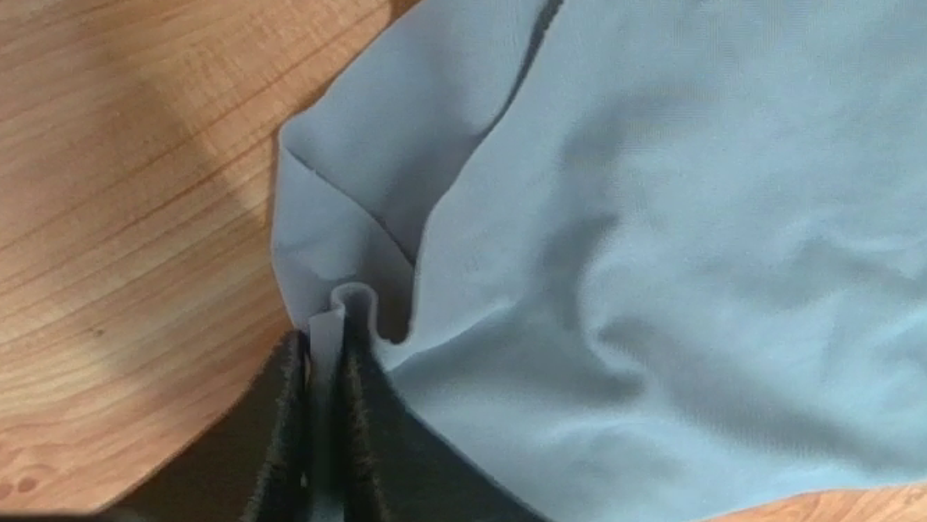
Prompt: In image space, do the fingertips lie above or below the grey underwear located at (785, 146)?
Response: below

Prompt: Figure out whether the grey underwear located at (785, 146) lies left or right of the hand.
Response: right

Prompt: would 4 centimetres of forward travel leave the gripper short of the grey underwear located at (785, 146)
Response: nope

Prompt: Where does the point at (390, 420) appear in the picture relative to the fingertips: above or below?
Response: below

